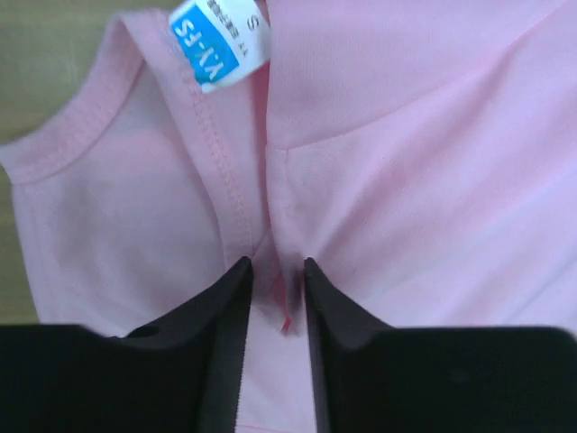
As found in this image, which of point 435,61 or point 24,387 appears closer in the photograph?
point 24,387

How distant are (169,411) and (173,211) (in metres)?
0.09

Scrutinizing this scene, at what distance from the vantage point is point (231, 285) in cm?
10.8

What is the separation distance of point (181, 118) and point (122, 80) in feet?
0.08

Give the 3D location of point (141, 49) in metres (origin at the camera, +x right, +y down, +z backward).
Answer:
(-0.049, -0.057, -0.116)

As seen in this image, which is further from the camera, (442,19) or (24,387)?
(442,19)

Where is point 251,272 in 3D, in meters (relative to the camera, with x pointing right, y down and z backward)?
(-0.015, 0.020, -0.136)

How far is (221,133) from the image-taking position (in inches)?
5.13

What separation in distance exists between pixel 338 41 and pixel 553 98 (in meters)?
0.10

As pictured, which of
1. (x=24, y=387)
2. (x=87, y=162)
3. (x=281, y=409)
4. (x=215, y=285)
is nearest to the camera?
(x=24, y=387)

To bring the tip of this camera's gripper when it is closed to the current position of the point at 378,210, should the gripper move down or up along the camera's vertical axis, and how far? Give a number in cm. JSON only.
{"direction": "up", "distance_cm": 2.3}

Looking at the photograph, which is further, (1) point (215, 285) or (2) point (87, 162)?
(2) point (87, 162)

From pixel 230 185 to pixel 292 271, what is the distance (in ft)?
0.15

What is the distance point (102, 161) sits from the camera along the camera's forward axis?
0.428 feet

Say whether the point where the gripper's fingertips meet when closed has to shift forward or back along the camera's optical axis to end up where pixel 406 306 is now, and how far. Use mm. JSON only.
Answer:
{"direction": "forward", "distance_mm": 21}

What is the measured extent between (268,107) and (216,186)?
0.04 metres

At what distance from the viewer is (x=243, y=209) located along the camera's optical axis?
141mm

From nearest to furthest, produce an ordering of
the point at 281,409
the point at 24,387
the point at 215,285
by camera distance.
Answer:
the point at 24,387, the point at 215,285, the point at 281,409

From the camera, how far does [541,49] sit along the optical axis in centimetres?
14.1

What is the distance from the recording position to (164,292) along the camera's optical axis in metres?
0.15

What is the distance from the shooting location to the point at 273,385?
182 mm

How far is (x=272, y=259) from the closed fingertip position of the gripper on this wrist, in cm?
0.3

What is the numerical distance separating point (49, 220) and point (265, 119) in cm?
9.0

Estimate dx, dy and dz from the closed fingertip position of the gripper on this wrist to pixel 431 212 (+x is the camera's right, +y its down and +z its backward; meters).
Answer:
(0.067, -0.022, -0.002)

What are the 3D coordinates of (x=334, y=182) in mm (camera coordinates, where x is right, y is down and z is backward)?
(17, -15, -140)

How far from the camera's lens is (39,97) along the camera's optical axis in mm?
121

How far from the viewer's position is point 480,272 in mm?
176
